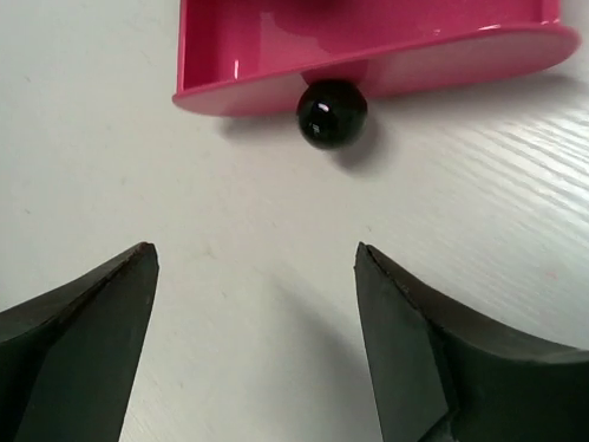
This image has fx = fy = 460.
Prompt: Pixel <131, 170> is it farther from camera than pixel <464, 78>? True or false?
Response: True.

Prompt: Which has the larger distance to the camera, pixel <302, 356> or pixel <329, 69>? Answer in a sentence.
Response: Comparing pixel <302, 356> with pixel <329, 69>, the object at greater depth is pixel <302, 356>.

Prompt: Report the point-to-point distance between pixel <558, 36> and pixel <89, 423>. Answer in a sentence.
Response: The real-world distance between pixel <558, 36> and pixel <89, 423> is approximately 17 cm.

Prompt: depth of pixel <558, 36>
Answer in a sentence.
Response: The scene depth at pixel <558, 36> is 15 cm.

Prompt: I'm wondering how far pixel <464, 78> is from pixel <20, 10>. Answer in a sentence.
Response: The real-world distance between pixel <20, 10> and pixel <464, 78> is approximately 44 cm.

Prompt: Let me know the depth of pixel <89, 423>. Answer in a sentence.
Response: The depth of pixel <89, 423> is 10 cm.

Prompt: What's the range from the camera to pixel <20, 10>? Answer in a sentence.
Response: Looking through the camera, pixel <20, 10> is about 43 cm away.

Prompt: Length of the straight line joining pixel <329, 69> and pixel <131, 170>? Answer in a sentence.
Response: Measured point to point, pixel <329, 69> and pixel <131, 170> are 18 cm apart.

